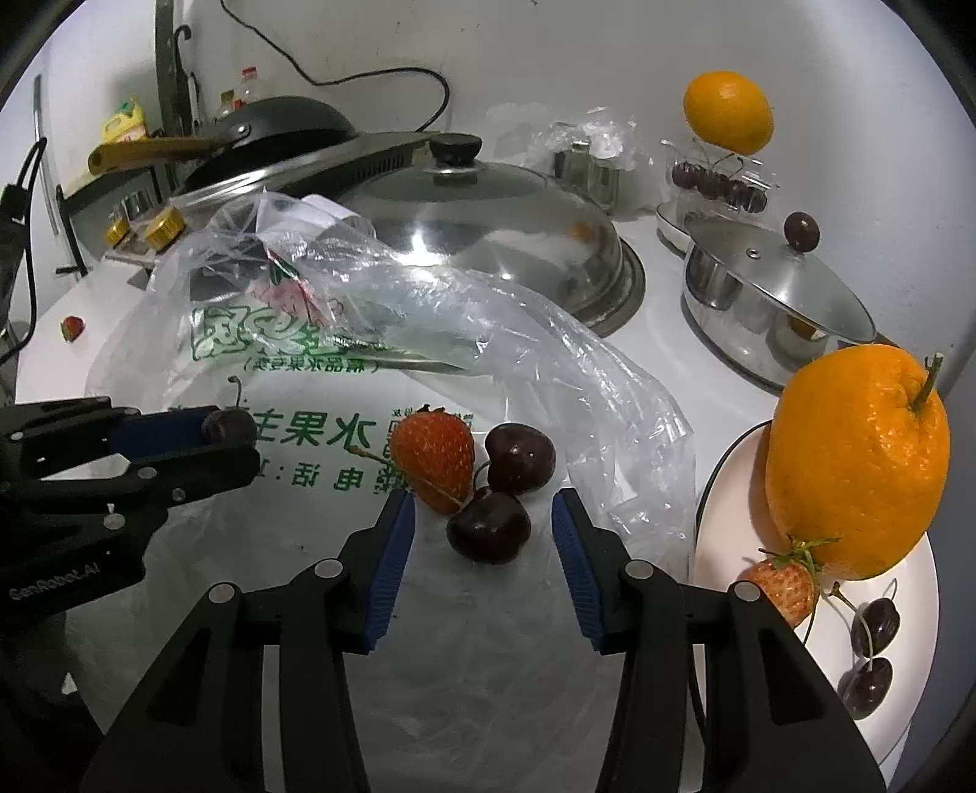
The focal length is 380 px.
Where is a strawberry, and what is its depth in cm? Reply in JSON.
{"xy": [432, 444], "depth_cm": 13.6}
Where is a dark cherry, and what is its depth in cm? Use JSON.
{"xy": [489, 532], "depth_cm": 11.7}
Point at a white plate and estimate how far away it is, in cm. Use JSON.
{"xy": [733, 513], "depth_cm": 12.8}
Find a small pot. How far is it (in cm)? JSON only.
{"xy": [774, 309], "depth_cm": 16.6}
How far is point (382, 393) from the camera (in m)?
0.192
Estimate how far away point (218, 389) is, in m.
0.192
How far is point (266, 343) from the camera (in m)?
0.198
